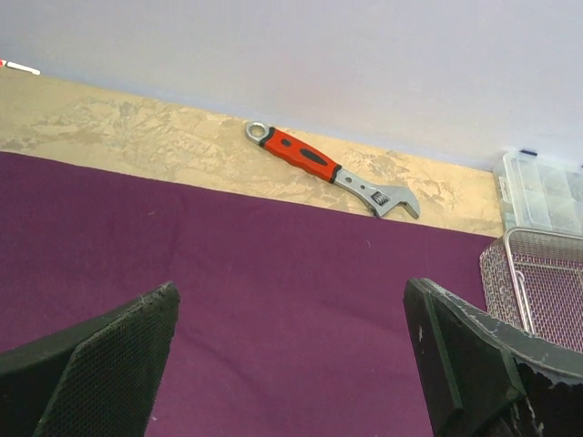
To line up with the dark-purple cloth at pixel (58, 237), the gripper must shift left.
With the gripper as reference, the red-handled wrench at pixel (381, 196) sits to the right.
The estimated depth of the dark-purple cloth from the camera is 396 mm.
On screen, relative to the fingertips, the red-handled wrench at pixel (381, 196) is higher.
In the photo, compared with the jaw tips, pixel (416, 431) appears lower.
